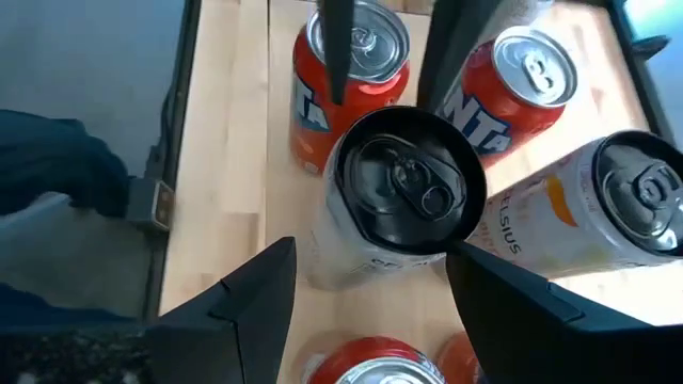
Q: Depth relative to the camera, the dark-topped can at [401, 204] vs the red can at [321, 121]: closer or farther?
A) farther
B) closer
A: B) closer
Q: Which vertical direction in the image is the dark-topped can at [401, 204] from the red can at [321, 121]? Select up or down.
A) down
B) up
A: A) down
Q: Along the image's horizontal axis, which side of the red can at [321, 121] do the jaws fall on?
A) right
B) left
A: A) right
